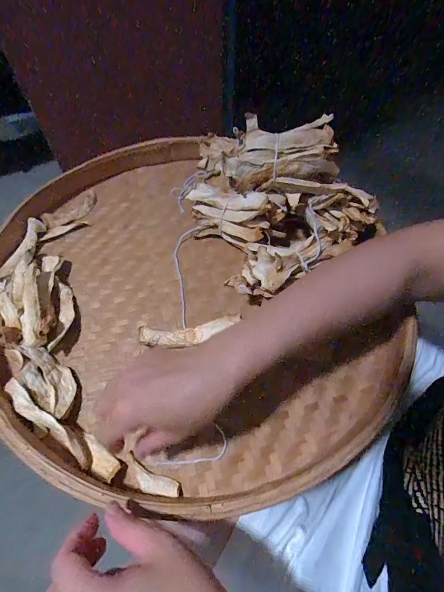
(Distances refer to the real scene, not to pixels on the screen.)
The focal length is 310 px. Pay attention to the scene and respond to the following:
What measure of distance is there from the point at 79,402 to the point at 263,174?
36.1cm

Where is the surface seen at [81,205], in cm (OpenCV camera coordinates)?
(-24.1, -15.5, 51.3)

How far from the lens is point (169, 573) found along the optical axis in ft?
0.68

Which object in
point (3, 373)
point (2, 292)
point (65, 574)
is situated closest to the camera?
point (65, 574)

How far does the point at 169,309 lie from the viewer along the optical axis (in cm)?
40.4

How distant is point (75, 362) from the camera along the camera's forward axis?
1.259 ft

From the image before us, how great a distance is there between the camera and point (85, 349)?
0.39 m

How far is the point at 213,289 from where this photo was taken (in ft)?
1.39

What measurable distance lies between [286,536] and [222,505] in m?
0.09

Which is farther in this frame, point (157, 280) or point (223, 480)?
point (157, 280)

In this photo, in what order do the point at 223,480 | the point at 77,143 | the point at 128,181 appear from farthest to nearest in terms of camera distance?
the point at 77,143
the point at 128,181
the point at 223,480

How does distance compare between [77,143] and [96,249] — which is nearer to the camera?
[96,249]

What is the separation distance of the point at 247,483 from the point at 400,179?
15.70 inches

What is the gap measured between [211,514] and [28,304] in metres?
0.31

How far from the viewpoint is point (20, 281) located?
0.41 m

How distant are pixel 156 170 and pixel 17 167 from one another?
1.20 metres

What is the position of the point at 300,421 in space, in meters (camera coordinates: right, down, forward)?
(0.088, 0.140, 0.353)

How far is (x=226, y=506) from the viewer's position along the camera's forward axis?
28.0cm

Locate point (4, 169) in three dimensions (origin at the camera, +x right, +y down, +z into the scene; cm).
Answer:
(-98.2, -57.1, 134.1)

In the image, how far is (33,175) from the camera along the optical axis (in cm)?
140.7

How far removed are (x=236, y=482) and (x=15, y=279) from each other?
1.251 feet

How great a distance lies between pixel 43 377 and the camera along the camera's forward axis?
14.00 inches
